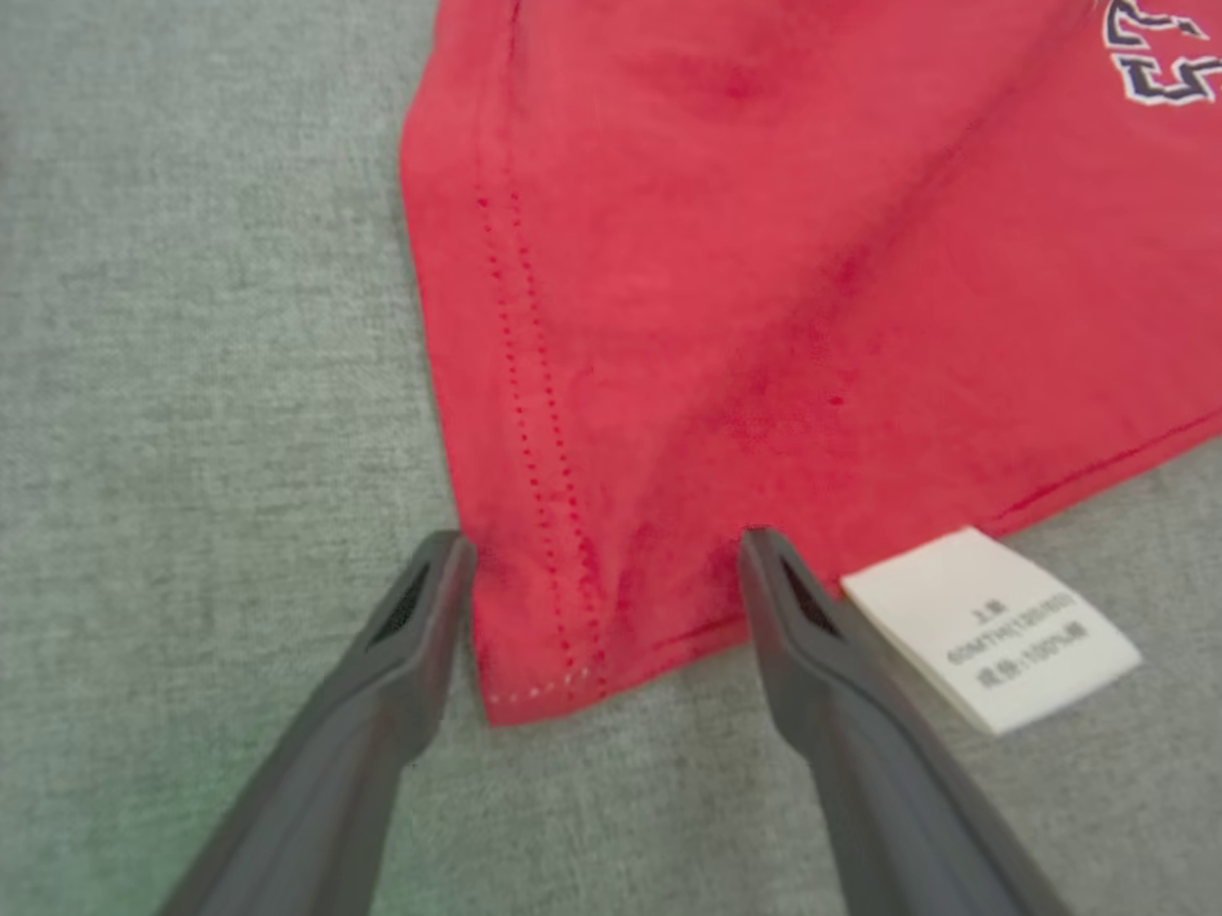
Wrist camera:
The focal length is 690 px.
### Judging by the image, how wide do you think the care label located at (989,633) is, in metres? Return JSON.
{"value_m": 0.029}

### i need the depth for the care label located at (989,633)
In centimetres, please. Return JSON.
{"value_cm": 9.2}

